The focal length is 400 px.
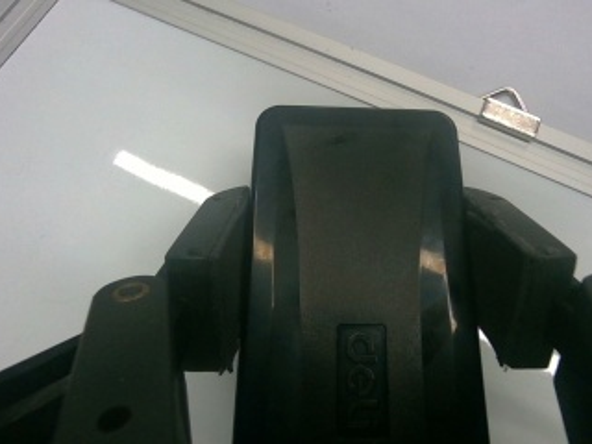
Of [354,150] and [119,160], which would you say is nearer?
[354,150]

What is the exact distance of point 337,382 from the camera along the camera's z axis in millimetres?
73

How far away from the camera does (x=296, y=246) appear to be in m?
0.086

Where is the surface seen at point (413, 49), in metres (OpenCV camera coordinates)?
(0.044, -0.064, 0.146)

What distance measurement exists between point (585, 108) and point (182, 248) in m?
0.148

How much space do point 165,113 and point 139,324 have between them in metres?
0.087

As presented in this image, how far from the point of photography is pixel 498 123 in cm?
12.1

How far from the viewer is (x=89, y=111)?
0.436 feet

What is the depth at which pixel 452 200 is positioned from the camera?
0.089 metres

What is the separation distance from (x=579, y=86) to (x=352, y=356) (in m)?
0.138

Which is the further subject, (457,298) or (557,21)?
(557,21)

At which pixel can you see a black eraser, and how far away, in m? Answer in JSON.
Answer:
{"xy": [352, 269], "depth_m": 0.082}

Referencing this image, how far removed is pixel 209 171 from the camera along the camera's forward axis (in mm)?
125

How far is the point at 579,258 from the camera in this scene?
114 mm

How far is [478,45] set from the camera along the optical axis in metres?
0.147

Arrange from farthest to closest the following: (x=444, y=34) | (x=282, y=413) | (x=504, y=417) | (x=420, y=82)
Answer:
(x=444, y=34) > (x=420, y=82) > (x=504, y=417) > (x=282, y=413)

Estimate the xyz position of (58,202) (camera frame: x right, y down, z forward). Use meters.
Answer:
(-0.070, -0.006, 0.123)

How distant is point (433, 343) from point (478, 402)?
1.4 cm
